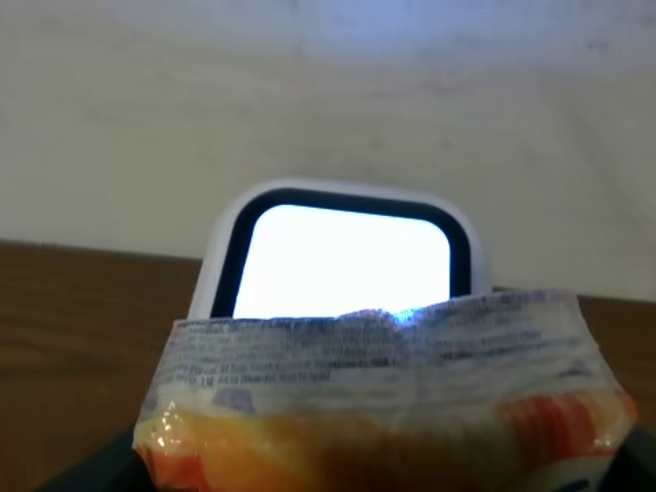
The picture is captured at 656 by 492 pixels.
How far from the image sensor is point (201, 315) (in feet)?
0.403

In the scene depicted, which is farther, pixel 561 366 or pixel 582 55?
pixel 582 55

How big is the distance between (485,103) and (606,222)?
0.088m

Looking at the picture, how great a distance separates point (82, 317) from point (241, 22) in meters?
0.152

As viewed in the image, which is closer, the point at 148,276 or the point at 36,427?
the point at 36,427

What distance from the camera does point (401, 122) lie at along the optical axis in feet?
0.566

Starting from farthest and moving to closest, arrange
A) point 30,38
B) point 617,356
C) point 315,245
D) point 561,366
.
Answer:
point 617,356
point 30,38
point 315,245
point 561,366

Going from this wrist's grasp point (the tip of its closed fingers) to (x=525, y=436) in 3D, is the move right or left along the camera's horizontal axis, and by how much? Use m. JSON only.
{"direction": "right", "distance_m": 0.019}

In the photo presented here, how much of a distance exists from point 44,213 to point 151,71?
0.109 meters

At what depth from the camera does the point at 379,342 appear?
6.8 centimetres

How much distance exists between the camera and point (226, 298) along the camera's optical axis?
0.414ft

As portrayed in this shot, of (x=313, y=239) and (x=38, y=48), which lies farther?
(x=38, y=48)

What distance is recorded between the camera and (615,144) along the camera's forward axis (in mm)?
167

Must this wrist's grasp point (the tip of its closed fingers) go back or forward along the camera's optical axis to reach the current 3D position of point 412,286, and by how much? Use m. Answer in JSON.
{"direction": "forward", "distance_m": 0.040}

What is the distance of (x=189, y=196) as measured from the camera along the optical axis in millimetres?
212

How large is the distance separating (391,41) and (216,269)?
0.317ft

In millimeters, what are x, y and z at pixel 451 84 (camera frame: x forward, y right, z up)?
(159, 45, 59)

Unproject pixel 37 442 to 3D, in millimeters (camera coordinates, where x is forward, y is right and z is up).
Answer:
(177, -109, -74)

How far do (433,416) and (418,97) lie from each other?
5.23 inches

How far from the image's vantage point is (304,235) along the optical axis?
14.2 cm

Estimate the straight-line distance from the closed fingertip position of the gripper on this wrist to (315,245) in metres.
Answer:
0.059

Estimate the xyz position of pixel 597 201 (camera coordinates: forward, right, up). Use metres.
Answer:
(0.188, 0.121, 0.020)

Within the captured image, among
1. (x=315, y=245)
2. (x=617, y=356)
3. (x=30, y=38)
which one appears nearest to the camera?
(x=315, y=245)

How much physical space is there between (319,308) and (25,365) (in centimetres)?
14.7

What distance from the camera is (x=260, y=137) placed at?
0.605ft

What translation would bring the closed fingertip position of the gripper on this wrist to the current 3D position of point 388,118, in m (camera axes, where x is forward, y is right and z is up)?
(0.077, 0.016, 0.084)

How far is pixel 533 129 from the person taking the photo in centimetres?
16.7
